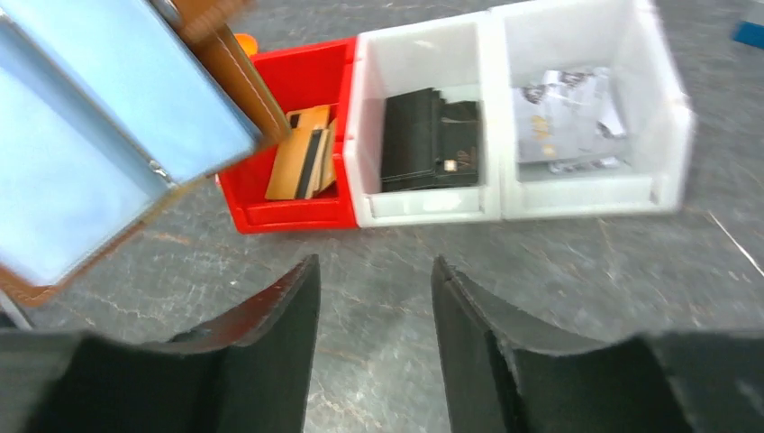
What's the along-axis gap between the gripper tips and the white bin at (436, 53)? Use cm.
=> 27.4 centimetres from the fingertips.
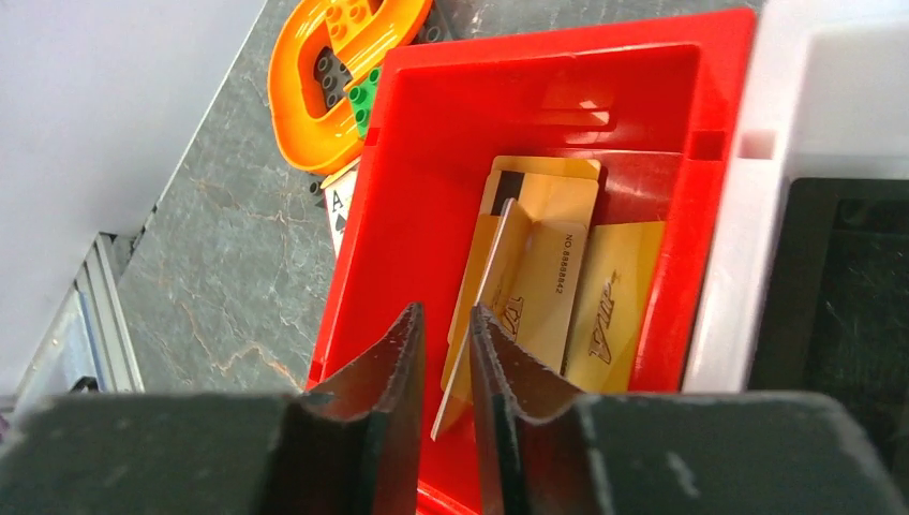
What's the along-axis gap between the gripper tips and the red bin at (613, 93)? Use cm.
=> 4.8 centimetres from the fingertips.
